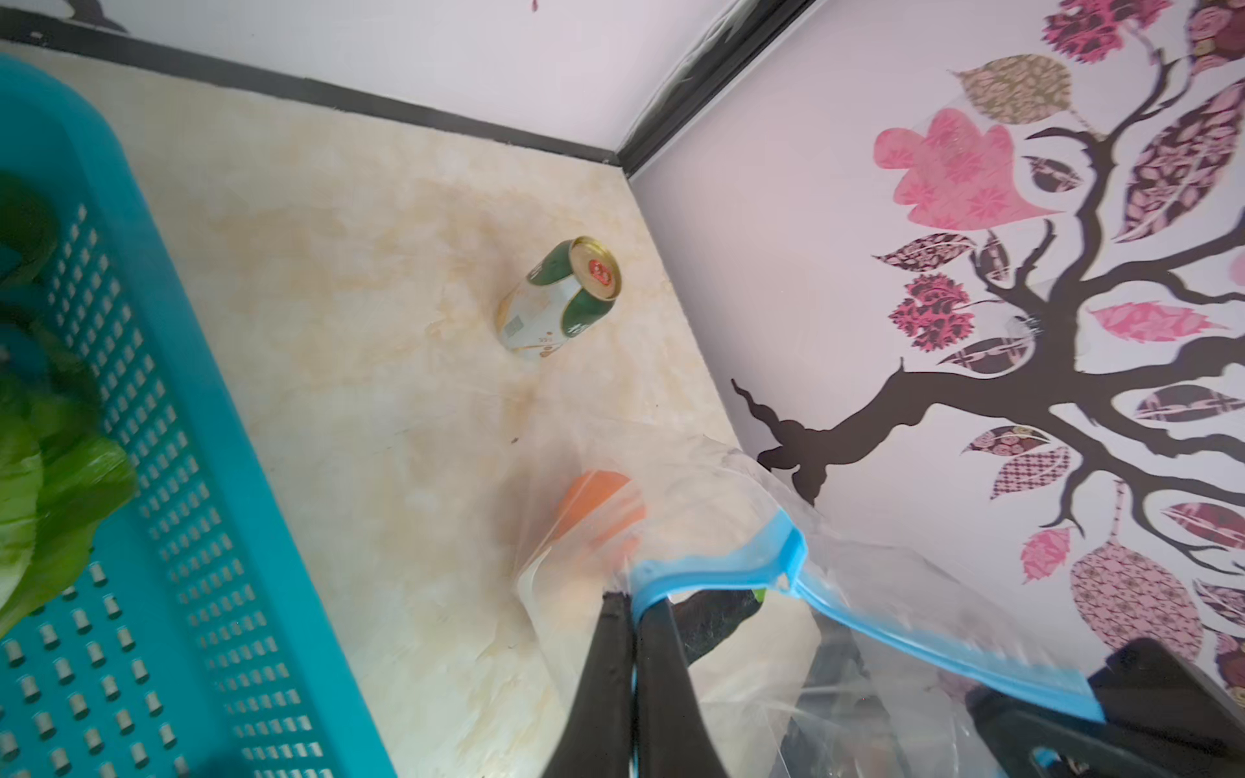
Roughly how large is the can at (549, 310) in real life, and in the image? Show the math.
True size: about 11.8 cm
Edge pixels: (511, 349), (609, 251)
Size in the image = sqrt((609 - 511)^2 + (349 - 251)^2) = 139 px
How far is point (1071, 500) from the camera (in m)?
0.475
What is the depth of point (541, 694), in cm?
32.2
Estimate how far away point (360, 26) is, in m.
0.366
